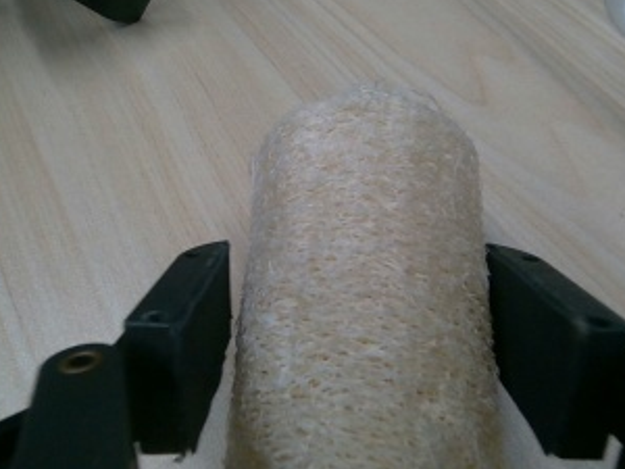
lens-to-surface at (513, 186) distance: 13.3 cm.
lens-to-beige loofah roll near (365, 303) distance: 6.2 cm.
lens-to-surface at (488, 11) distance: 16.8 cm.
